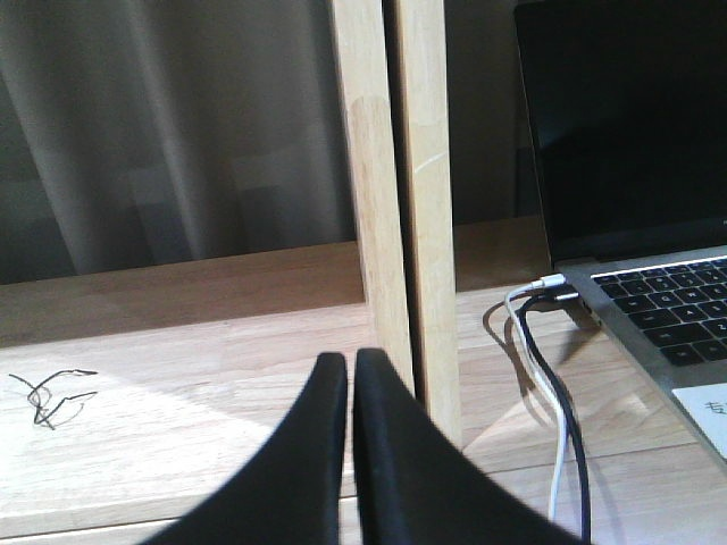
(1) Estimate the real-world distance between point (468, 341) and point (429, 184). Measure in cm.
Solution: approximately 19.1 cm
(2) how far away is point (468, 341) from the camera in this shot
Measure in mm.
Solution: approximately 406 mm
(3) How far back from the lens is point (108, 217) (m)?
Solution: approximately 0.639 m
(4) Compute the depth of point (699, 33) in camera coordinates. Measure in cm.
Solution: approximately 45.7 cm
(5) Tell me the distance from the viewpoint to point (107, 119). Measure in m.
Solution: approximately 0.596 m
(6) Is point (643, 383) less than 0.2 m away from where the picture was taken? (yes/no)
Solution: no
